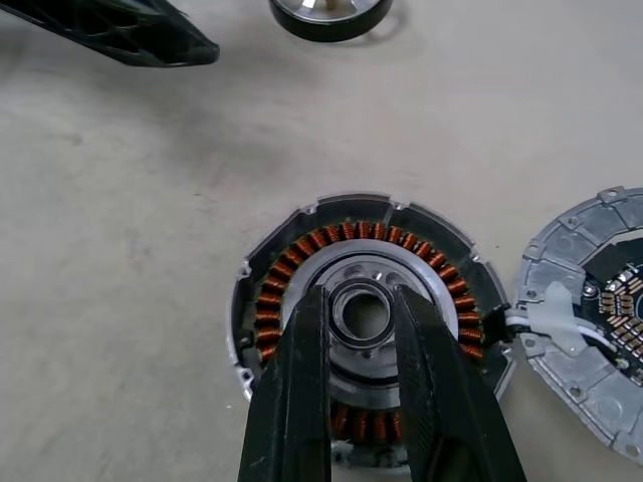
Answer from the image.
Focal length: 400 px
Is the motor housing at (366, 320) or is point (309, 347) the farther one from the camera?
The motor housing at (366, 320).

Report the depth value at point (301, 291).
0.115 m.

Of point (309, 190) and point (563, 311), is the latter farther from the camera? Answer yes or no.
No.

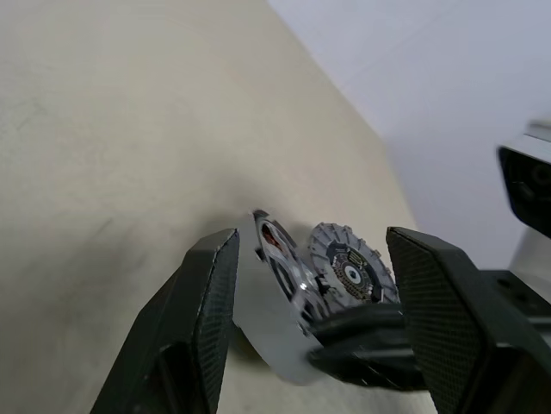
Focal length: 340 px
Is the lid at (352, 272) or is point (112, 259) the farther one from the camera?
The lid at (352, 272).

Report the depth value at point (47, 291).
0.099 m.

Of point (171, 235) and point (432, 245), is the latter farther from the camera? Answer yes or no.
No.

